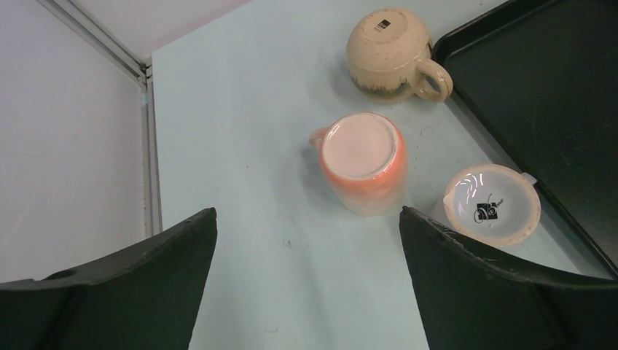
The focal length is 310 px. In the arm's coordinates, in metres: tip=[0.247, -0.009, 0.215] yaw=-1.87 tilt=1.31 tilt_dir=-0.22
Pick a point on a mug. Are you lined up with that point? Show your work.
Mug: at (391, 65)
Going straight down, the gripper lands at: (370, 271)
Gap right in the image ~ 0.050 m
Gap up in the image ~ 0.203 m
Image right, in the arm's axes = (cos(yaw), sin(yaw)) = (cos(-1.87), sin(-1.87)) = (-0.295, -0.956)
Image up, in the arm's axes = (-sin(yaw), cos(yaw)) = (0.956, -0.295)
Move = gap right * image right + gap up * image up = 0.050 * (-0.295, -0.956) + 0.203 * (0.956, -0.295) = (0.179, -0.108) m
Goal = tip + move = (0.247, -0.009) + (0.179, -0.108) = (0.426, -0.117) m
Length of the move = sqrt(0.179**2 + (-0.108)**2) = 0.209 m
Lined up (within 0.02 m)? 0.209 >= 0.02, so no
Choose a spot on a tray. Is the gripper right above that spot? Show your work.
Tray: at (528, 60)
Going straight down, the gripper lands at: (370, 271)
Gap right in the image ~ 0.210 m
Gap up in the image ~ 0.233 m
Image right, in the arm's axes = (cos(yaw), sin(yaw)) = (cos(-1.87), sin(-1.87)) = (-0.295, -0.956)
Image up, in the arm's axes = (-sin(yaw), cos(yaw)) = (0.956, -0.295)
Move = gap right * image right + gap up * image up = 0.210 * (-0.295, -0.956) + 0.233 * (0.956, -0.295) = (0.161, -0.269) m
Goal = tip + move = (0.247, -0.009) + (0.161, -0.269) = (0.408, -0.278) m
Length of the move = sqrt(0.161**2 + (-0.269)**2) = 0.313 m
Lined up (within 0.02 m)? 0.313 >= 0.02, so no
